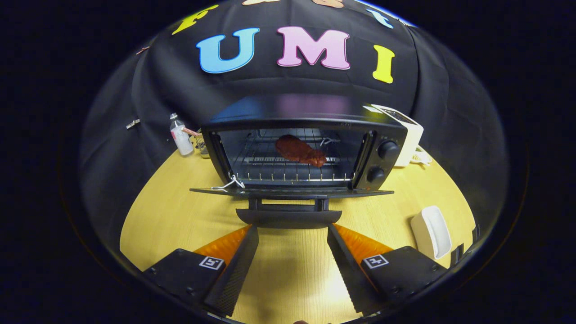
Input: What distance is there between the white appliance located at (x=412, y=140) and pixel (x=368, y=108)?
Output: The distance is about 19.2 centimeters.
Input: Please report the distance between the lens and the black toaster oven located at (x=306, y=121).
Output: Estimated at 18.0 centimeters.
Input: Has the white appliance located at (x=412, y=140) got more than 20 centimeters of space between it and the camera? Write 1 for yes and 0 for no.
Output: 1
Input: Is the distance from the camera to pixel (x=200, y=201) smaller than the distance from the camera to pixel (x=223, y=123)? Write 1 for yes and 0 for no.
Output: 0
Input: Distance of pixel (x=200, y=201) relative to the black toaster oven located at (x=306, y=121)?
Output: I'd say 29.5 centimeters.
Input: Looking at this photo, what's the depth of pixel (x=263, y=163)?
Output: Approximately 34.0 centimeters.
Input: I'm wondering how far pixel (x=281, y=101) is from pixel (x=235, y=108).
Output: It comes to 9.0 centimeters.
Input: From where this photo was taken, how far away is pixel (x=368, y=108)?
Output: 24.2 centimeters from the camera.
